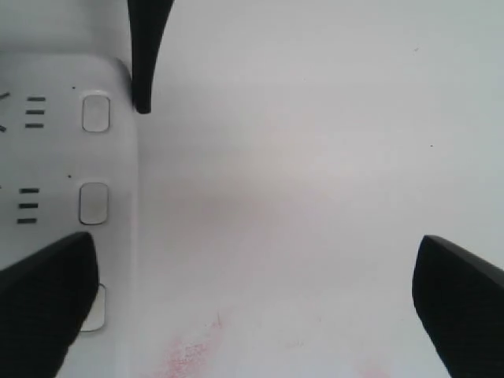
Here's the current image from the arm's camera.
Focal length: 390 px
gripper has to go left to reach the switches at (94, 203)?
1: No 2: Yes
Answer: 2: Yes
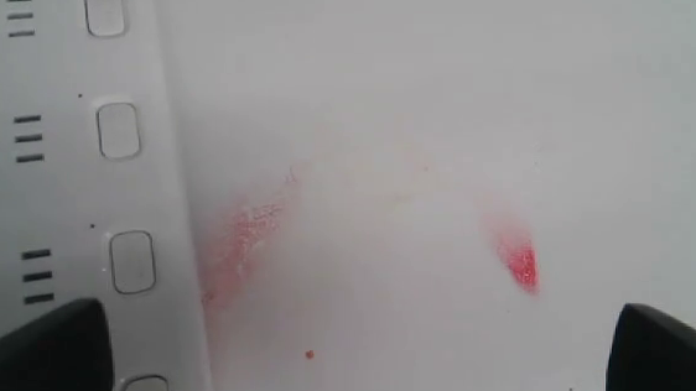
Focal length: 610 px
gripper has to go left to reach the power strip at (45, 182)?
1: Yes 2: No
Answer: 1: Yes
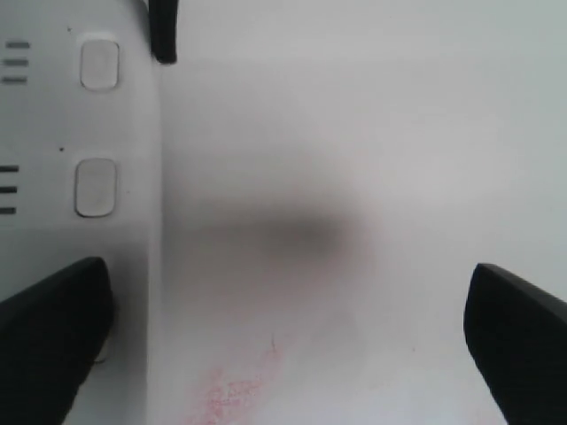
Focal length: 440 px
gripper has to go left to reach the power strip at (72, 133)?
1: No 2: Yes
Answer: 2: Yes
